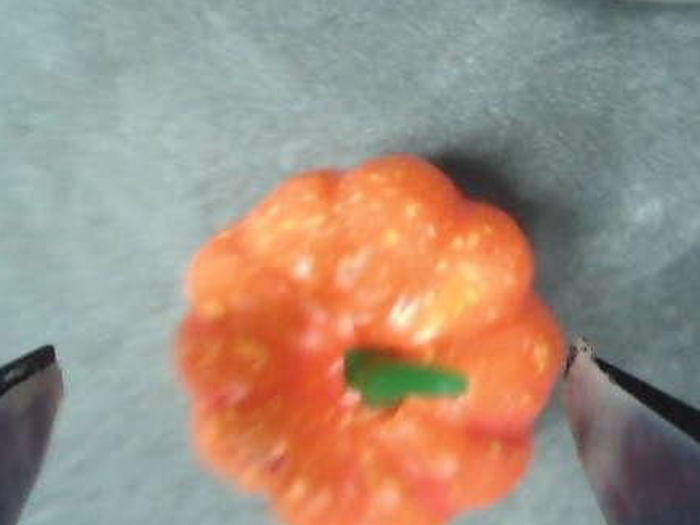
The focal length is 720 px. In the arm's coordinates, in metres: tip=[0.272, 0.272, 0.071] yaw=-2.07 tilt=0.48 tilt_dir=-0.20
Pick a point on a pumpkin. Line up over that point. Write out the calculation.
Pumpkin: at (370, 346)
Where the gripper would land: (322, 360)
Gap right in the image ≈ 0.010 m
Gap up in the image ≈ 0.003 m
Image right, in the arm's axes = (cos(yaw), sin(yaw)) = (cos(-2.07), sin(-2.07)) = (-0.479, -0.878)
Image up, in the arm's axes = (-sin(yaw), cos(yaw)) = (0.878, -0.479)
Move = gap right × image right + gap up × image up = 0.010 × (-0.479, -0.878) + 0.003 × (0.878, -0.479) = (-0.002, -0.010) m
Goal = tip + move = (0.272, 0.272) + (-0.002, -0.010) = (0.270, 0.262) m
Length of the move = √((-0.002)² + (-0.010)²) = 0.010 m
Lined up already (within 0.02 m)? 0.010 < 0.02, so yes
